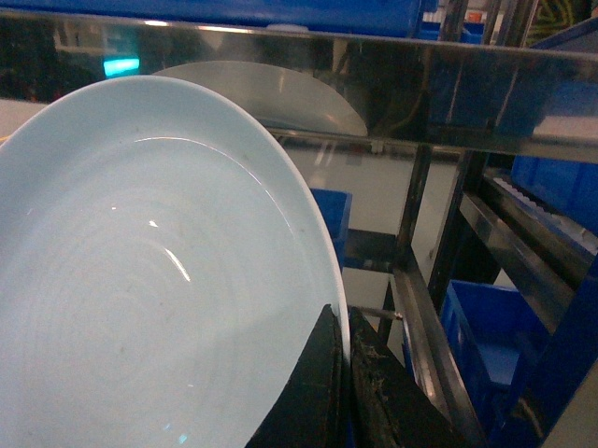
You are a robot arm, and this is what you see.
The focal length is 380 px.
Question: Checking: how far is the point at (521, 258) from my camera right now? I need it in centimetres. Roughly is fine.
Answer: 54 centimetres or so.

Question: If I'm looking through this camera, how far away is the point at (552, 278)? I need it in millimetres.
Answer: That's 475 millimetres.

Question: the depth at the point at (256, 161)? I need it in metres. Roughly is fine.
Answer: I'd estimate 0.11 metres.

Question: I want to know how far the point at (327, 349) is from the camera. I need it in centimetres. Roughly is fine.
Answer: Its depth is about 8 centimetres.

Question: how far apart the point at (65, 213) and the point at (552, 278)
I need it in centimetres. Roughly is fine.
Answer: I'd say 53 centimetres.

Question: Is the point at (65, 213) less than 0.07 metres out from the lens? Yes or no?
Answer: No.

